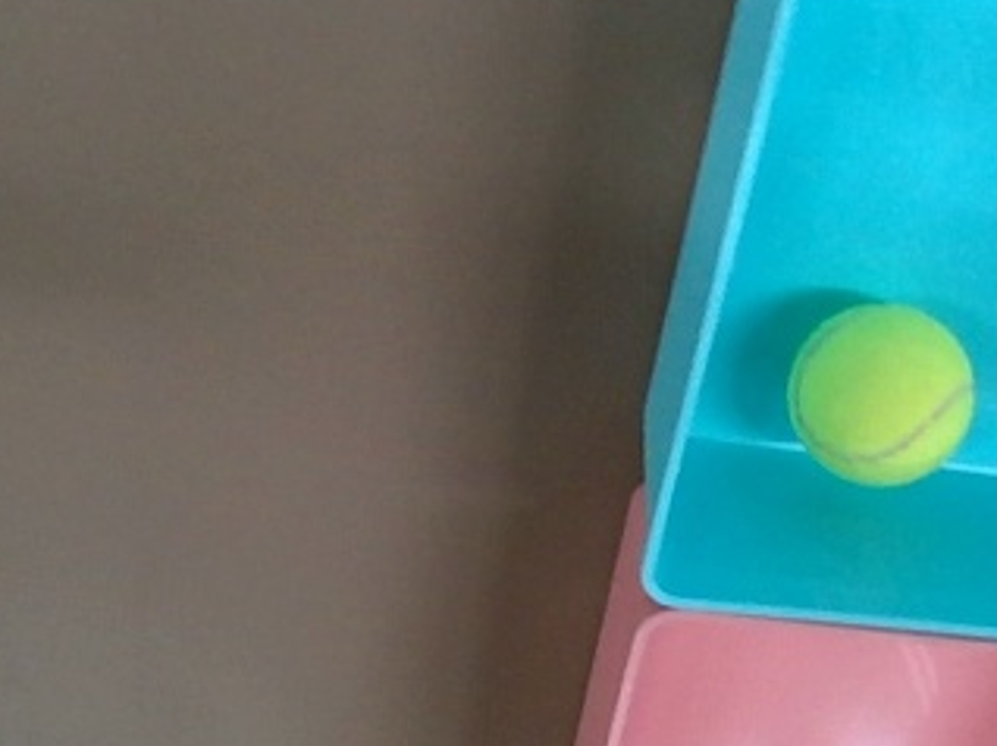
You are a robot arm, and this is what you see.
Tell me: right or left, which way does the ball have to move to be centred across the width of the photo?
left
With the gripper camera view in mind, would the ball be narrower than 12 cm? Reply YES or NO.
YES
